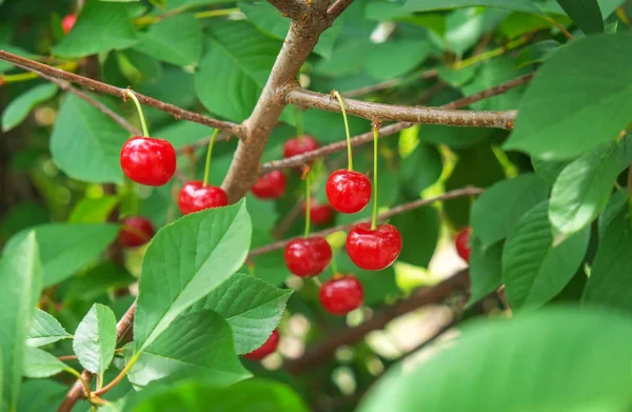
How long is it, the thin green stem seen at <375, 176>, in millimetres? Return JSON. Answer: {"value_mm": 36}
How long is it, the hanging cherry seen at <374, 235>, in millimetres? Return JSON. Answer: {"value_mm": 55}
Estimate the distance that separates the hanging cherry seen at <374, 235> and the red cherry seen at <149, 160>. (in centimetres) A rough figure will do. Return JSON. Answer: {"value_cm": 9}
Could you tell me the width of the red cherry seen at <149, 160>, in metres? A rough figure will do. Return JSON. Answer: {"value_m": 0.02}
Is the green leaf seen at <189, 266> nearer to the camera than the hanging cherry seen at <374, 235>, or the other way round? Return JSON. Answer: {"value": "green leaf"}
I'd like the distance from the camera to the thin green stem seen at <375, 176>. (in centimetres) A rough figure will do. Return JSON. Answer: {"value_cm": 37}
